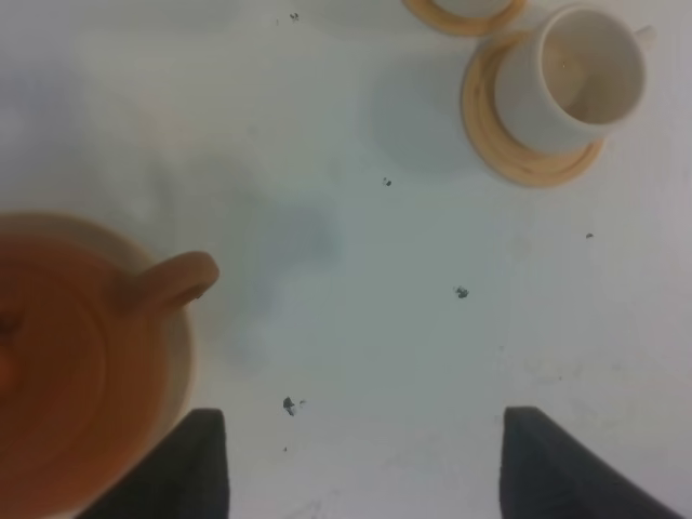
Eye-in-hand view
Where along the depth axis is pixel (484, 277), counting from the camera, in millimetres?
About 306 mm.
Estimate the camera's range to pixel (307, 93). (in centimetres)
About 30.5 cm.
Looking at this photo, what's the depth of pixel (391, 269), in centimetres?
About 29.7 cm.
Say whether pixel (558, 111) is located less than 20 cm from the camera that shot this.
No.
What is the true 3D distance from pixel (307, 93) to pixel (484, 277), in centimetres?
About 11.8 cm.
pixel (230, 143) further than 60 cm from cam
No.
